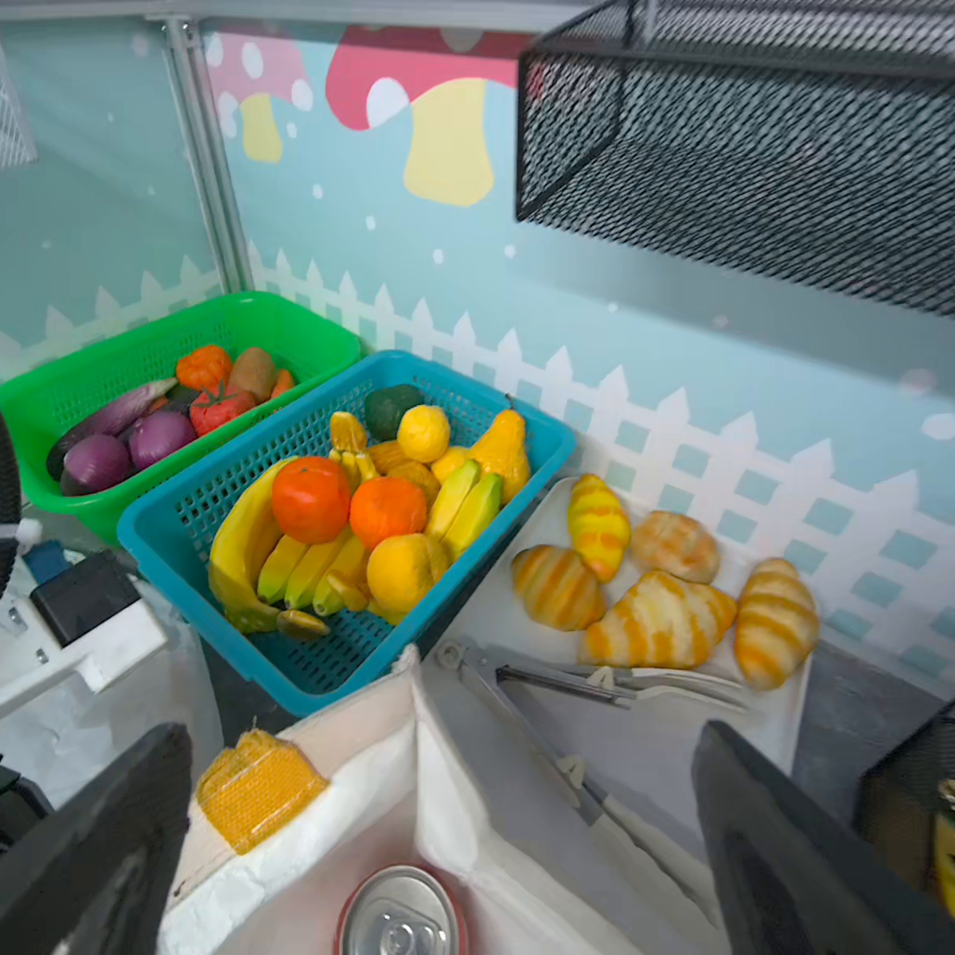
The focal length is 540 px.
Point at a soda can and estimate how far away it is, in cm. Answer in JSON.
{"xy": [399, 913], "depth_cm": 25.2}
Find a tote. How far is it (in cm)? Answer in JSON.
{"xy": [483, 825], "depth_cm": 22.1}
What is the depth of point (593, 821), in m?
0.360
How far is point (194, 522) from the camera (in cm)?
49.2
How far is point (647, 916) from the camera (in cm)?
33.8
